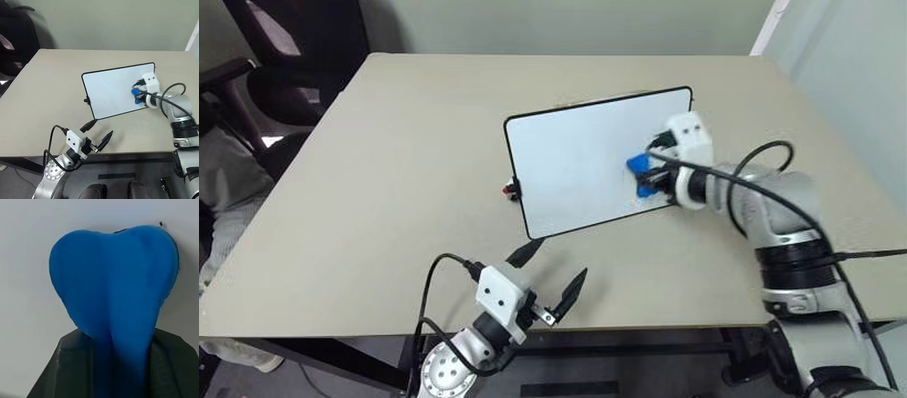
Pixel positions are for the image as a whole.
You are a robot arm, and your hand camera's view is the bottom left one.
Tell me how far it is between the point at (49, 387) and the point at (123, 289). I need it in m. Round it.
It comes to 0.03 metres.
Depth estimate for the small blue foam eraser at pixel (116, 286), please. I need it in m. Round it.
It's roughly 0.09 metres from the lens.
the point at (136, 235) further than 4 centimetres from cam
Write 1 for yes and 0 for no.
1
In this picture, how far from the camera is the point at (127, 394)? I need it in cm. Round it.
It's about 9 centimetres away.
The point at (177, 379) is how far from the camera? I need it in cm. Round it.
Roughly 7 centimetres.
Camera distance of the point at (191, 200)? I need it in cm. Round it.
Roughly 9 centimetres from the viewpoint.
